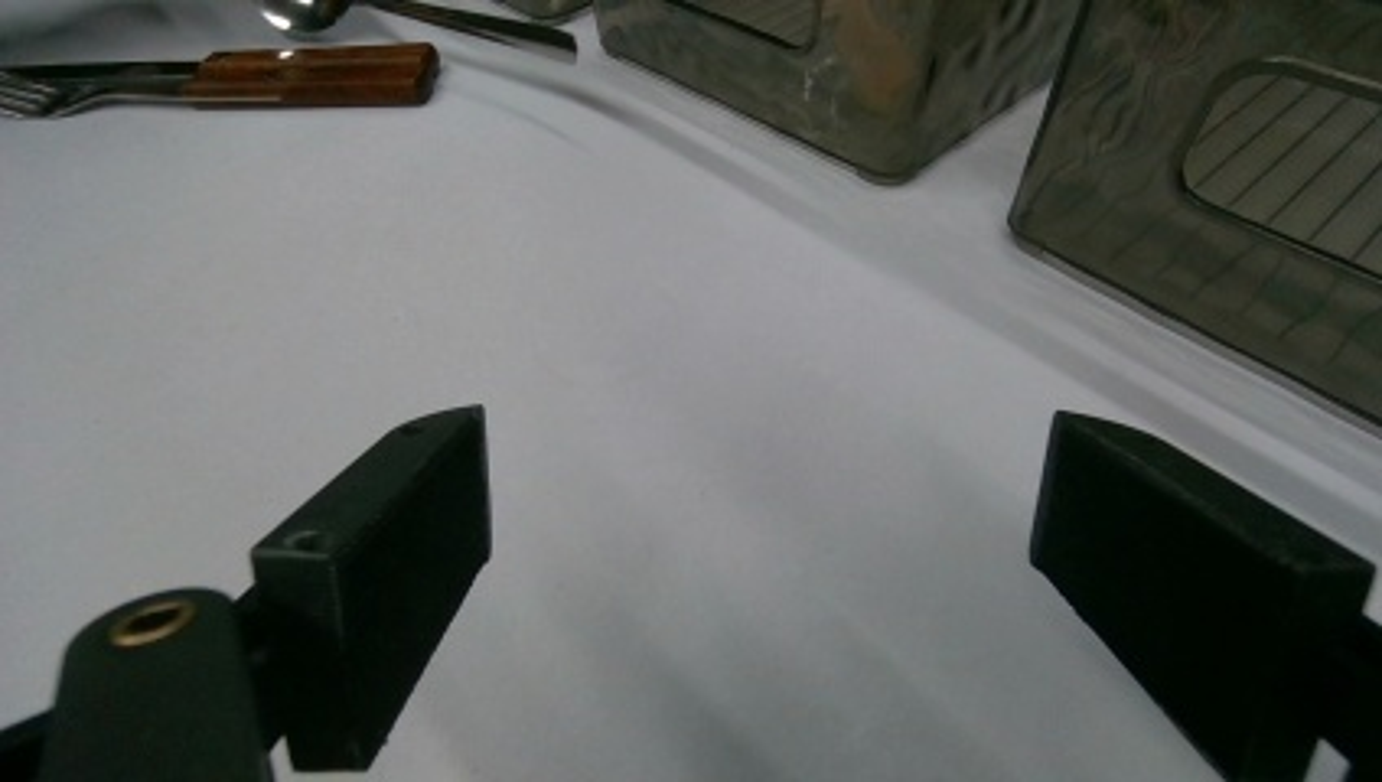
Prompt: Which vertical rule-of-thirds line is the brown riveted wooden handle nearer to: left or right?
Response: left

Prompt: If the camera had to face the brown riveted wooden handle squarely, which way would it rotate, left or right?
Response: left

